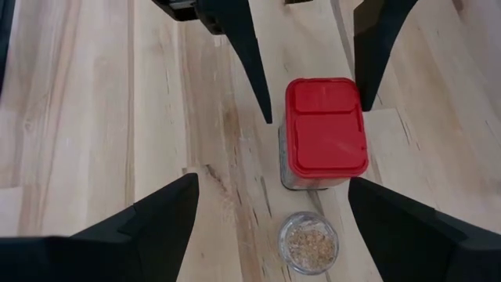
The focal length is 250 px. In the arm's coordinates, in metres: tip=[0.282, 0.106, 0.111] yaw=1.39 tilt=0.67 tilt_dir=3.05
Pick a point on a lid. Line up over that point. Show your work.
Lid: at (326, 133)
Spot straight below the gripper: (273, 205)
Error right in the picture: about 0.032 m
Error up in the picture: about 0.037 m
Picture right, in the arm's axes = (cos(yaw), sin(yaw)) = (cos(1.39), sin(1.39)) = (0.180, 0.984)
Picture up, in the arm's axes = (-sin(yaw), cos(yaw)) = (-0.984, 0.180)
Move = error right * picture right + error up * picture up = 0.032 * (0.180, 0.984) + 0.037 * (-0.984, 0.180) = (-0.031, 0.038) m
Goal = tip + move = (0.282, 0.106) + (-0.031, 0.038) = (0.251, 0.144) m
Distance to move = sqrt((-0.031)^2 + 0.038^2) = 0.049 m
Already lined up (within 0.02 m)? 0.049 >= 0.02, so no
